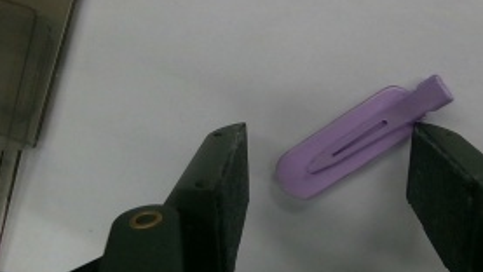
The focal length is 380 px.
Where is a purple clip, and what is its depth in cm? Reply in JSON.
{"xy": [372, 128], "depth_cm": 10.6}
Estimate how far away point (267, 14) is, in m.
0.114
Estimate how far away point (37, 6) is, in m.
0.110
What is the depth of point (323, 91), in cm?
11.2
